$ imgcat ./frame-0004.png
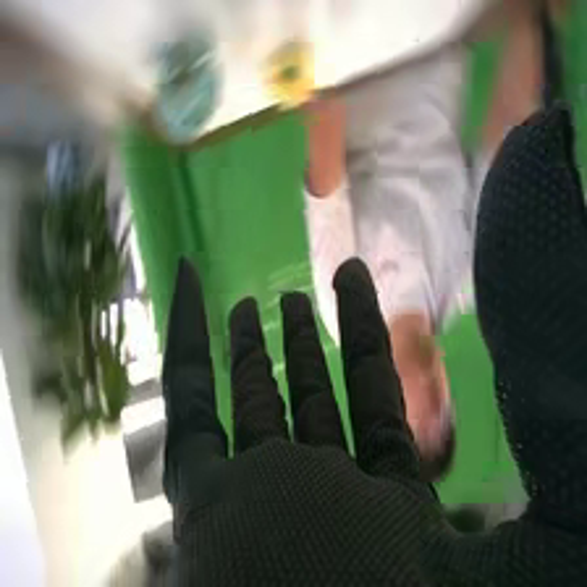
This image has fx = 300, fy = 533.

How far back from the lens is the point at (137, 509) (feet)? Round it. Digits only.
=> 10
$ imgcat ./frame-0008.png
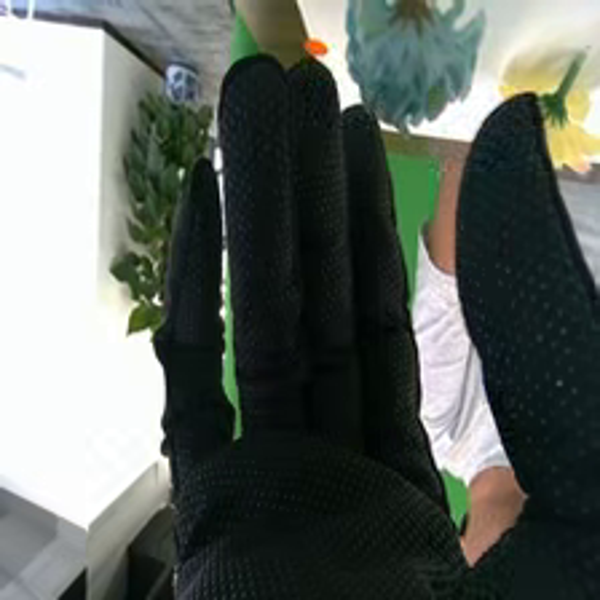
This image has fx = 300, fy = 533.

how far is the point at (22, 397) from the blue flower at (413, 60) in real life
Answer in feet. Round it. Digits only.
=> 10
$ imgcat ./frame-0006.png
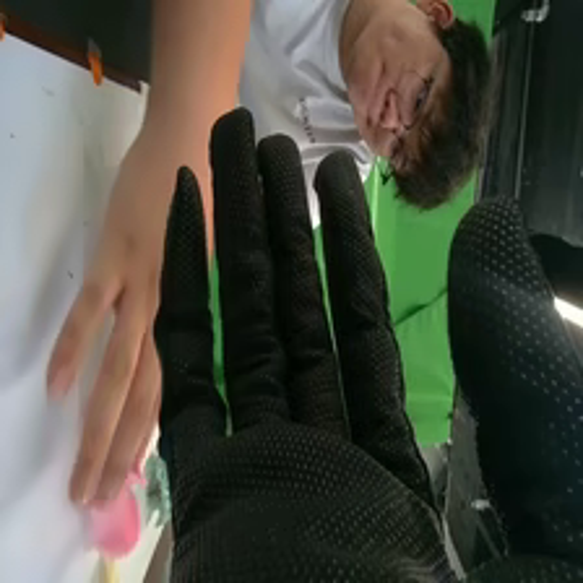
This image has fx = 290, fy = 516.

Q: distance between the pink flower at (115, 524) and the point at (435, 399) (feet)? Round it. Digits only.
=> 5
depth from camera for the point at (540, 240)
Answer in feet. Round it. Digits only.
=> 8
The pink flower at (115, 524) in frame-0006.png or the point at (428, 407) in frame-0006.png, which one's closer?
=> pink flower at (115, 524) in frame-0006.png
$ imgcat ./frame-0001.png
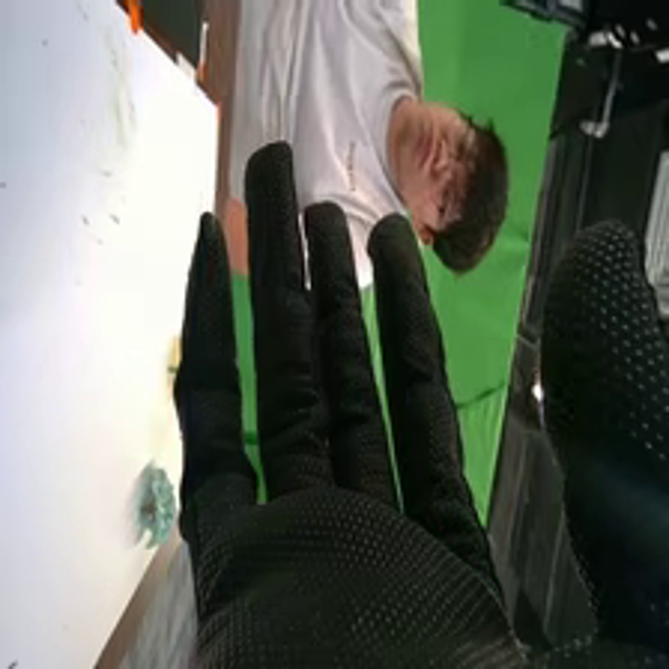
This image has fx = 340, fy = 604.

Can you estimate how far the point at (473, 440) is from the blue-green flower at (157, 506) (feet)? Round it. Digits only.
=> 5
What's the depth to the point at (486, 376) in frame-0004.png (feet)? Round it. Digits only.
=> 4
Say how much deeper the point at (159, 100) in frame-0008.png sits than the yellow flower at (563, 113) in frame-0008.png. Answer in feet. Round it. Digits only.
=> 7
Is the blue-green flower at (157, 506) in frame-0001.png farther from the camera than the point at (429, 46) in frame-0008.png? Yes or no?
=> Yes
